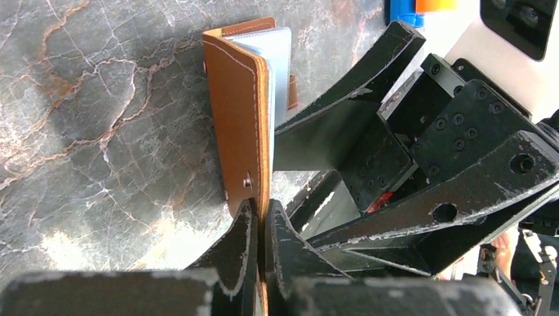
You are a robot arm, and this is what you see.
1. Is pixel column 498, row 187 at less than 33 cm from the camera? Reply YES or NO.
YES
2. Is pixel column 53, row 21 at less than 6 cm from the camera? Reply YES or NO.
NO
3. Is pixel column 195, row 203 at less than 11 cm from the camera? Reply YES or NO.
NO
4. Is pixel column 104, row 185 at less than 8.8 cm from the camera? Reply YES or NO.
NO
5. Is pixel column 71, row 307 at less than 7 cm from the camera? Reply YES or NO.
YES
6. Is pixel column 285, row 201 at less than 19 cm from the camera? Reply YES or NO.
NO
